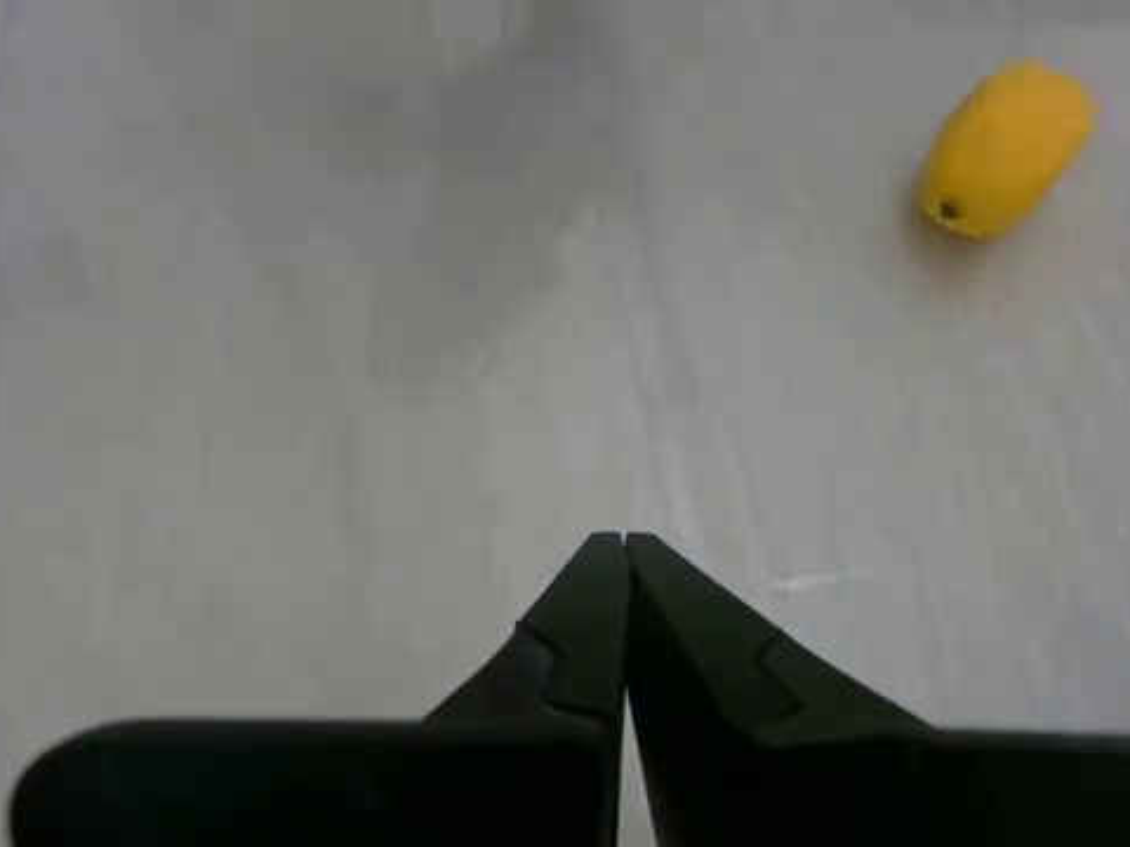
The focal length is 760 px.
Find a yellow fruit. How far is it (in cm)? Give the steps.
Pixel: (1015, 130)
Opposite edges: (953, 110), (1050, 185)
Apparent size = sqrt((1050 - 953)^2 + (185 - 110)^2) = 123 px
True size ≈ 4.1 cm
Distance = focal length * true size / apparent size = 760 * 4.1 / 123 = 25.3 cm
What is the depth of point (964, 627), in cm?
22.3
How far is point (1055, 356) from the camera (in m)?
0.26
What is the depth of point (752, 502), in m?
0.24
